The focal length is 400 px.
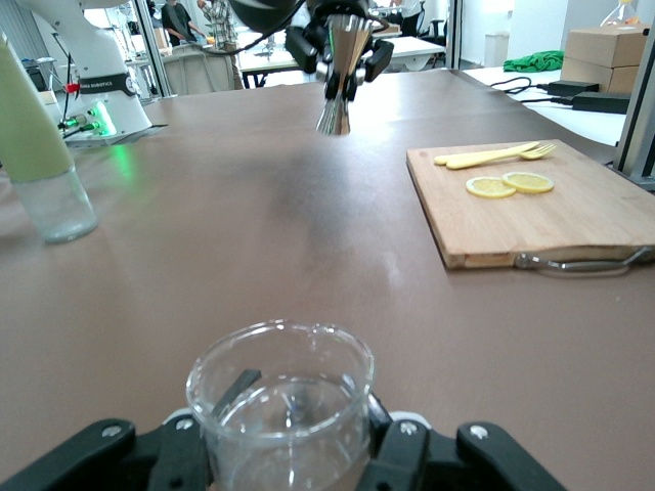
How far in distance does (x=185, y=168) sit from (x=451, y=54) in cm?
122.8

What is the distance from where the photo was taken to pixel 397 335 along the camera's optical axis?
0.300 metres

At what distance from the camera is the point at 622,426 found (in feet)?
0.720

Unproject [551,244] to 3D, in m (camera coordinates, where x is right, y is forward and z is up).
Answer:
(0.200, 0.356, 0.002)

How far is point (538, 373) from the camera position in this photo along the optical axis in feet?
0.837

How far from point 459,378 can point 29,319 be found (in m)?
0.378

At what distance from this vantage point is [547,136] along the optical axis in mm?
686

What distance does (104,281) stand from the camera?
40.8cm

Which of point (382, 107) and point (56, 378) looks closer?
point (56, 378)

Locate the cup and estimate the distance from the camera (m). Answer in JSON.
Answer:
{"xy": [280, 403], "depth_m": 0.182}

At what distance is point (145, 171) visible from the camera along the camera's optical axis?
74.2 cm

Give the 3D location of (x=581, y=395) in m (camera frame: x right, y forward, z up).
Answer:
(0.153, 0.238, -0.090)

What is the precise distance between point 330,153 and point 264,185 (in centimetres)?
16.8

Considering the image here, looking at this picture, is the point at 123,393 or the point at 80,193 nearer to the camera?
the point at 123,393

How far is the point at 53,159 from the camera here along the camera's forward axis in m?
0.473

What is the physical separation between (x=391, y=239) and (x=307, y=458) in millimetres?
304

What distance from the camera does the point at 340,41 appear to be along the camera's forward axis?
429 mm

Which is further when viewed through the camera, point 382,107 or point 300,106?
point 300,106
